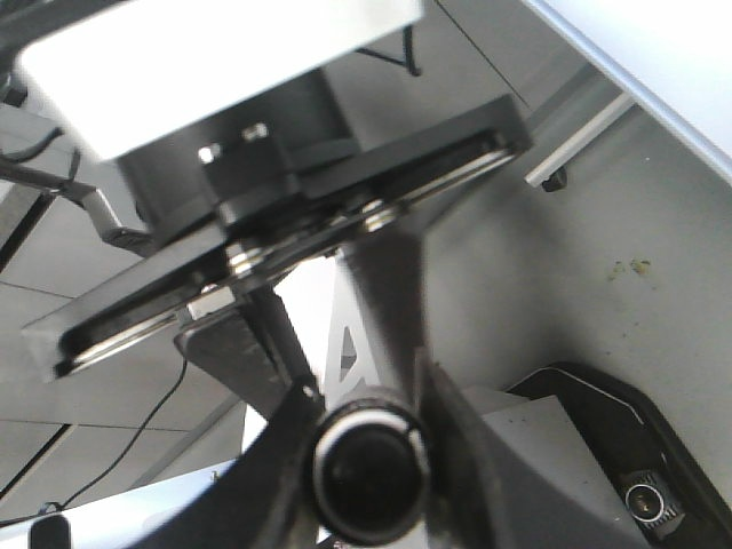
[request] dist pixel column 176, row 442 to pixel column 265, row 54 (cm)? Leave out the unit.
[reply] 163.2
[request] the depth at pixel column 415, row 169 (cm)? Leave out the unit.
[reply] 17.1
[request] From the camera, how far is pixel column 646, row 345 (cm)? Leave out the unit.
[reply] 97.3
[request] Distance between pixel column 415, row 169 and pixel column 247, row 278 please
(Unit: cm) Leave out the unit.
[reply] 6.0
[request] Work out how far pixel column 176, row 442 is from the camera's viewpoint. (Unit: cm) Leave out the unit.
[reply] 156.2
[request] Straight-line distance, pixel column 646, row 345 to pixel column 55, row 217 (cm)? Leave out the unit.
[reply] 98.4
